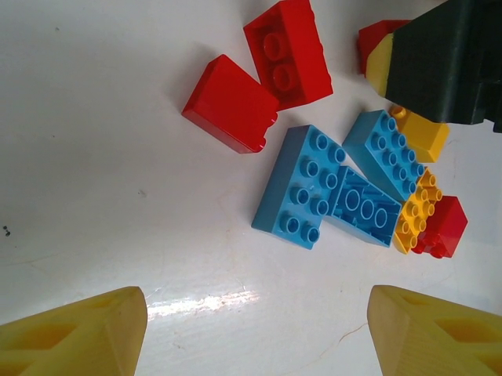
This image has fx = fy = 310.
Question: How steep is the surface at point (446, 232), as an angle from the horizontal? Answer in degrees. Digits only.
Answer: 2

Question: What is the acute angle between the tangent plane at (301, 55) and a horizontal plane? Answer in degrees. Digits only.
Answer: 2

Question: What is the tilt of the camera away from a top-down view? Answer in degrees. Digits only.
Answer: 33

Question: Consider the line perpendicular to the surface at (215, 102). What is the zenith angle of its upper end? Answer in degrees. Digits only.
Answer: 2

